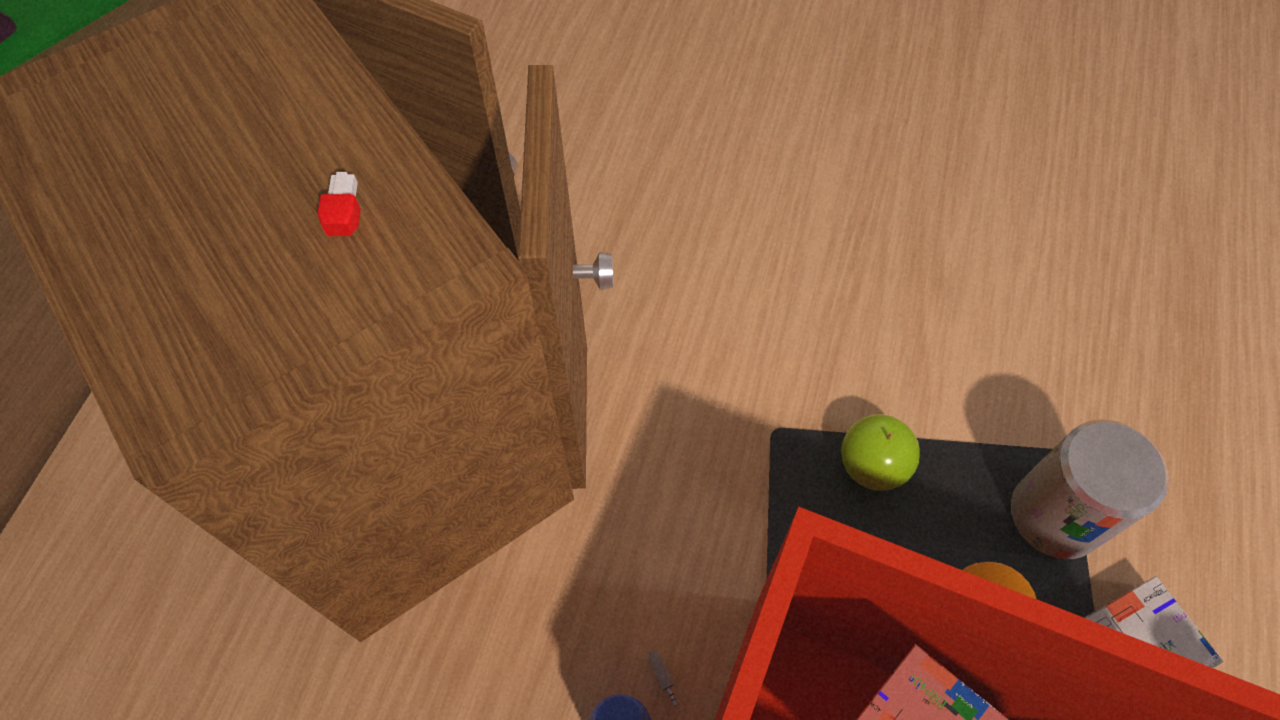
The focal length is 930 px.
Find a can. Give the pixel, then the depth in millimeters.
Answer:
(1089,489), 641 millimeters

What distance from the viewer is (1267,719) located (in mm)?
474

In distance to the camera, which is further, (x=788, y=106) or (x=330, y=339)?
(x=788, y=106)

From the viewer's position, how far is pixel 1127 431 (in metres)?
0.661

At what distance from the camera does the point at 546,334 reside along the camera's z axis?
20.95 inches

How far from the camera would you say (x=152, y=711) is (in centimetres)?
68.4

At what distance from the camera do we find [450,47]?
1.817 ft

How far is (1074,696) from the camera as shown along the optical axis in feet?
1.857

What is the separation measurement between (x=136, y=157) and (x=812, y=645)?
0.551m

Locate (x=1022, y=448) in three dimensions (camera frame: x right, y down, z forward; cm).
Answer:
(31.9, 7.4, 77.4)

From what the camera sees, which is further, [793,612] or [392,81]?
[793,612]

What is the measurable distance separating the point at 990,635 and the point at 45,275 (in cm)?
54.1

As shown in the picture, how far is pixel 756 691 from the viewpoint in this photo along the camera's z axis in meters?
0.476

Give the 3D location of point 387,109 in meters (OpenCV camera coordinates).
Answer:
(-0.139, -0.137, 0.509)

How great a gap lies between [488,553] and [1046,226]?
1.958 feet

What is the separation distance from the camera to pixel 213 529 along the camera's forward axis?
462 millimetres

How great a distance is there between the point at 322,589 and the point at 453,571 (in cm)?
13.5

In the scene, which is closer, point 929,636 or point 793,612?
point 929,636
